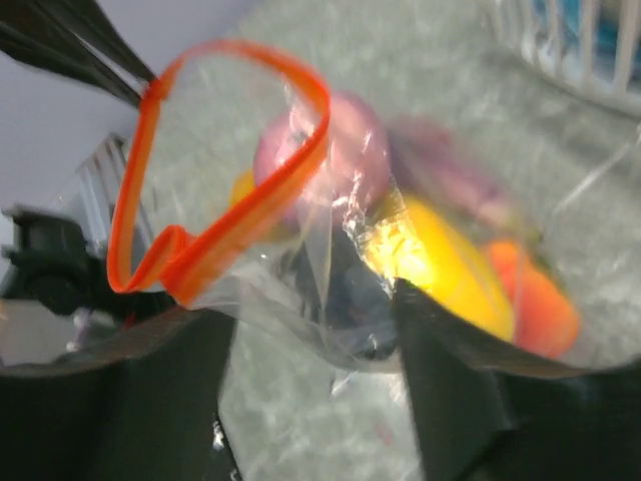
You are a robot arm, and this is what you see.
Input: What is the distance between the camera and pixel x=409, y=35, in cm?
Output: roughly 41.1 centimeters
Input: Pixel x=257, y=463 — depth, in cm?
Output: roughly 33.5 centimeters
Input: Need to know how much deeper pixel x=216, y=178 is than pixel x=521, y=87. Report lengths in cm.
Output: roughly 15.9 centimeters
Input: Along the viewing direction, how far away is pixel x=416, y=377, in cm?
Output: roughly 11.1 centimeters
